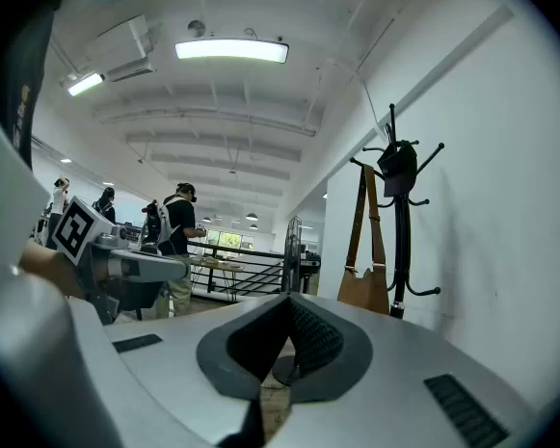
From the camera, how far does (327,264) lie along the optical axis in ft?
5.072

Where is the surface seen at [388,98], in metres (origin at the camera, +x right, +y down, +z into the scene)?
(0.825, -0.965, 0.731)

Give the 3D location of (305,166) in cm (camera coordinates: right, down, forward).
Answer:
(54.6, -127.8, 304.9)

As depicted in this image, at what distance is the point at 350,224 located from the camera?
1.247m

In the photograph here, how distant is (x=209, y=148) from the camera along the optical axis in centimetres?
349.7

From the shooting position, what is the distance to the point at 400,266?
40.2 centimetres

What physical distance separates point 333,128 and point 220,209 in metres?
4.367

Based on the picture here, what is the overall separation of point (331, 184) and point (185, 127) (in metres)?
3.714

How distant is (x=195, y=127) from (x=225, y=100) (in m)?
1.234

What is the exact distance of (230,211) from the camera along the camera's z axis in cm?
495.7

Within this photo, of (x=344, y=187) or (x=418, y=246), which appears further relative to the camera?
(x=344, y=187)

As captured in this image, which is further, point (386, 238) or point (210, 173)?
point (210, 173)

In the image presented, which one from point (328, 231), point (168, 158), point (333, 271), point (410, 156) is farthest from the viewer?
point (168, 158)

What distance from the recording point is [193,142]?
3166 mm

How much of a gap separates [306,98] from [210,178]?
3.900m

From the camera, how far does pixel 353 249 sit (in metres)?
0.529

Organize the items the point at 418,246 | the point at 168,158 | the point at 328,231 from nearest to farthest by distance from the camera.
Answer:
the point at 418,246, the point at 328,231, the point at 168,158

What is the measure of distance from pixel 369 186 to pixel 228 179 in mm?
4776

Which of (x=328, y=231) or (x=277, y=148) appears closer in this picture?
(x=328, y=231)

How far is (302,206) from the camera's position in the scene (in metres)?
3.307

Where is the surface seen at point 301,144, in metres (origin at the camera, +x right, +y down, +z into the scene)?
(0.480, -1.861, 3.100)

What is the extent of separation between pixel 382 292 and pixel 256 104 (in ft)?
10.132

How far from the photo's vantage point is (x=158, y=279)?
144 mm
